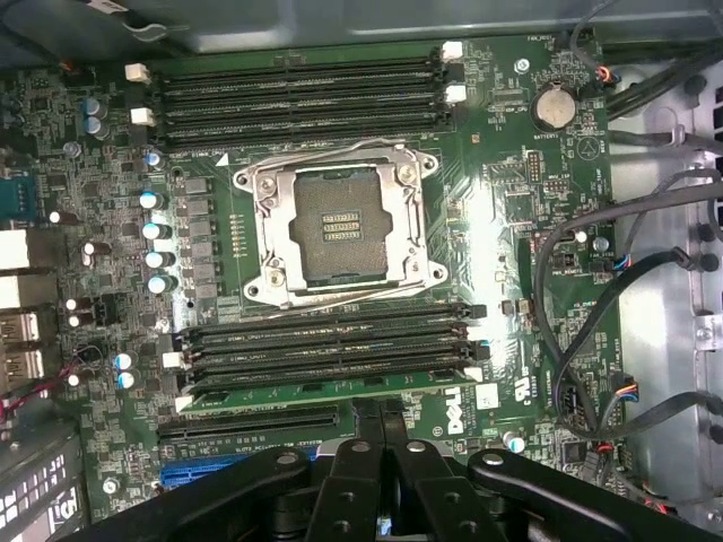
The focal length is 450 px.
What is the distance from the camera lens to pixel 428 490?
85mm

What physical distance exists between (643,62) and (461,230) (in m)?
0.142

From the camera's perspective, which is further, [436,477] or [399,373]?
[399,373]

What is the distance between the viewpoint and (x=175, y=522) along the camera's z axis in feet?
0.250

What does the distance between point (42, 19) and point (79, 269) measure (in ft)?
0.362

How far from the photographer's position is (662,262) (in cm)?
23.3

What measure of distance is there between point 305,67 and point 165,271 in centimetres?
12.4

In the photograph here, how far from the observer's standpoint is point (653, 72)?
245mm

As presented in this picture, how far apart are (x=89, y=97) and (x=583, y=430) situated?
0.303 metres

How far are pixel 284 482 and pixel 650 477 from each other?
24.1cm

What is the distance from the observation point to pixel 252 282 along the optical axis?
223mm

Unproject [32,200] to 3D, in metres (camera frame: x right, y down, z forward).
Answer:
(-0.162, -0.038, 0.218)

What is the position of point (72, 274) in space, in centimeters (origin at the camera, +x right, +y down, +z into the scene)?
(-14.5, -0.1, 22.2)

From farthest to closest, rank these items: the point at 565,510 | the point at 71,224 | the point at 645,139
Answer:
1. the point at 645,139
2. the point at 71,224
3. the point at 565,510

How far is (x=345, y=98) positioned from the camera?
22.2cm

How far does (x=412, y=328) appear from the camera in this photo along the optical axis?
0.228 meters

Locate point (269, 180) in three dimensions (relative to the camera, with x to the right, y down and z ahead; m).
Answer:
(-0.045, -0.047, 0.218)

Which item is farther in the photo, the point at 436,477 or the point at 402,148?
the point at 402,148

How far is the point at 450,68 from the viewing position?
0.210 meters

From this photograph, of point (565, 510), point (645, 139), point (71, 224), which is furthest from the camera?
point (645, 139)

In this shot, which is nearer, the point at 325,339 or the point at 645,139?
the point at 325,339

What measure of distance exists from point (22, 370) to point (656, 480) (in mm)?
332

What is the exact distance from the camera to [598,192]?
9.16 inches
